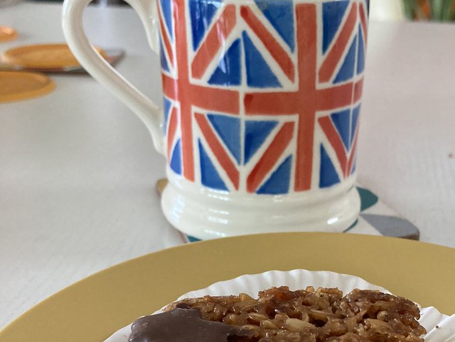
Which is at less depth: the union jack mug at (244,97) or the patterned coaster? The union jack mug.
is the camera less than 600 mm away from the spot at (222,201)
True or false? True.
At what distance from the camera does the spot at (443,327) appear? ~241 mm.
Is the spot at (294,219) less than 100 mm away from where the picture was taken? True or false? False.
